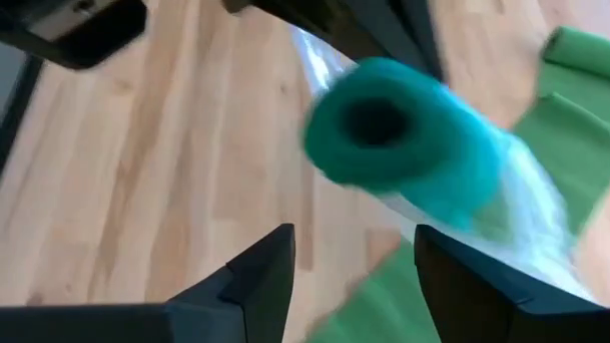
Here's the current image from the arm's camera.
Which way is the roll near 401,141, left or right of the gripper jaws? Right, as far as I can tell.
